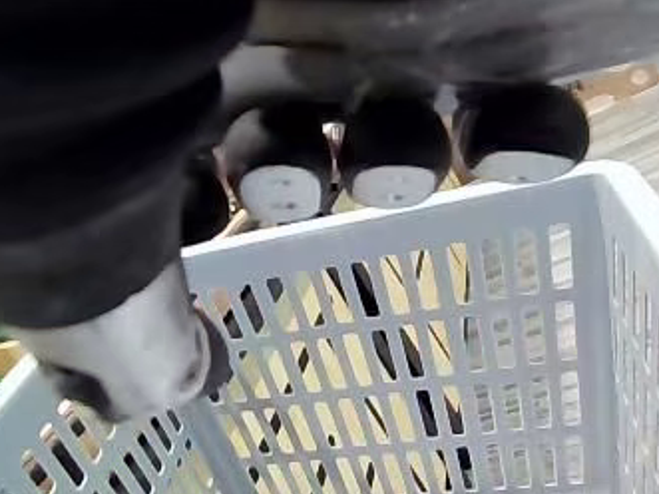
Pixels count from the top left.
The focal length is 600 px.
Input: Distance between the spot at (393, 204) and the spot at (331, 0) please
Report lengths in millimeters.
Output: They're about 43 millimeters apart.
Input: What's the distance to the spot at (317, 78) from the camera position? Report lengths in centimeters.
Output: The camera is 10.0 centimeters from the spot at (317, 78).
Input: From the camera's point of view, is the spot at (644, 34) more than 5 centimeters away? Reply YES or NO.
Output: YES.
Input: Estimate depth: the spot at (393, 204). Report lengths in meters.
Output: Estimated at 0.115 meters.
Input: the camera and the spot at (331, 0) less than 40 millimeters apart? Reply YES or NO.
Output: NO.
